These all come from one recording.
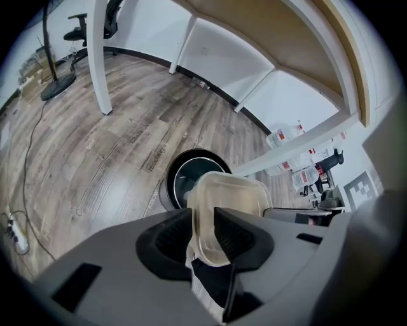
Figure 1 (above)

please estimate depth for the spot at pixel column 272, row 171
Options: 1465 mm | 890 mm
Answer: 890 mm
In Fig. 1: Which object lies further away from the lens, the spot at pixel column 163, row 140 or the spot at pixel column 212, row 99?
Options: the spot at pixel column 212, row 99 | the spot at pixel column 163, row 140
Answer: the spot at pixel column 212, row 99
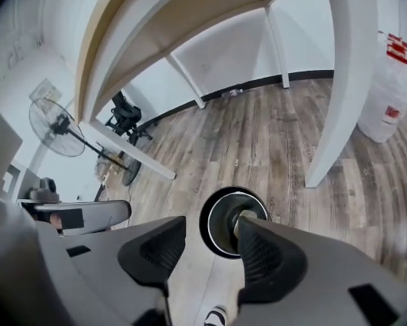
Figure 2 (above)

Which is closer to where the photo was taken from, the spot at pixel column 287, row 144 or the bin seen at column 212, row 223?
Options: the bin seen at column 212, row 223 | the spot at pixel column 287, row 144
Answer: the bin seen at column 212, row 223
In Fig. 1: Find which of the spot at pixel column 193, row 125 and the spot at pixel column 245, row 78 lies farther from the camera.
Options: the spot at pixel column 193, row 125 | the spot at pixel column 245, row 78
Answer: the spot at pixel column 245, row 78
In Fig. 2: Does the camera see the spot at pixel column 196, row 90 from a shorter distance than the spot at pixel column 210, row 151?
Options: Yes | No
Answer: No
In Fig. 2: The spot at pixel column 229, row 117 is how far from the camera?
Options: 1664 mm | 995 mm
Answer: 995 mm
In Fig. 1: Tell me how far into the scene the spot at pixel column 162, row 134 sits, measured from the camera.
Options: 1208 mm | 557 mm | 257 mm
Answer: 557 mm
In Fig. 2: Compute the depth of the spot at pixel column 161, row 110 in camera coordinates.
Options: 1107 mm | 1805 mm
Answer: 1805 mm
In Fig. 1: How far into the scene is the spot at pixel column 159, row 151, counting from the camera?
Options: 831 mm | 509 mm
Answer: 509 mm
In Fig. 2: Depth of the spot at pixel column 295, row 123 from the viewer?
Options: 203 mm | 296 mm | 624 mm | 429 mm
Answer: 624 mm
